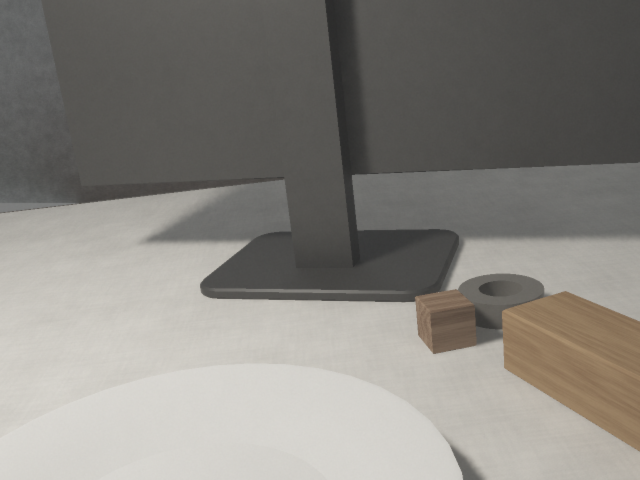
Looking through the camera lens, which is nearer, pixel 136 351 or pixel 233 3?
pixel 136 351

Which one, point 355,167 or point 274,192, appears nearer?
point 355,167

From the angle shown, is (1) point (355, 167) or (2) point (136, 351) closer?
(2) point (136, 351)

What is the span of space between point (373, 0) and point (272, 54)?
9.5cm

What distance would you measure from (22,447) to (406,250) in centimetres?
38.4

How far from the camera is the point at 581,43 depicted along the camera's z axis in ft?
1.79

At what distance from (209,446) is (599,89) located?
1.298ft

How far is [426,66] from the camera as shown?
0.59 meters

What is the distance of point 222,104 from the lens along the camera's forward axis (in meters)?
0.65

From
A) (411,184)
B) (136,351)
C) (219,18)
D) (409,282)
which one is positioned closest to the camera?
(136,351)

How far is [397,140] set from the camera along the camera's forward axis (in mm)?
614

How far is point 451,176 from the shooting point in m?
0.98

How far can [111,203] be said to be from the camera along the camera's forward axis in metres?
1.06

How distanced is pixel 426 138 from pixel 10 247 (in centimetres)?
55.9

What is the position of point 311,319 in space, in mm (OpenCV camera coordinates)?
(-7, 63, 561)

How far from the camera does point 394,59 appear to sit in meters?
0.59

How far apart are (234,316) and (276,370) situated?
15.8cm

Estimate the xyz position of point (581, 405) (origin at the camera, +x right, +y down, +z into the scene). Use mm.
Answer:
(143, 91, 388)

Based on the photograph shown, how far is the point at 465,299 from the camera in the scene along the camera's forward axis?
0.48m

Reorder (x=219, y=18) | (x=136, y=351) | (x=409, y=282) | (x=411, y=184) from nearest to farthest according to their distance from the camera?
(x=136, y=351), (x=409, y=282), (x=219, y=18), (x=411, y=184)

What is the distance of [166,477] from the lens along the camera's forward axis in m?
0.37

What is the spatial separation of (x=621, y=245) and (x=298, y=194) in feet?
0.97

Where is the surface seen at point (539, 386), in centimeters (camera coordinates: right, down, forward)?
(13.0, 8.7, 41.9)
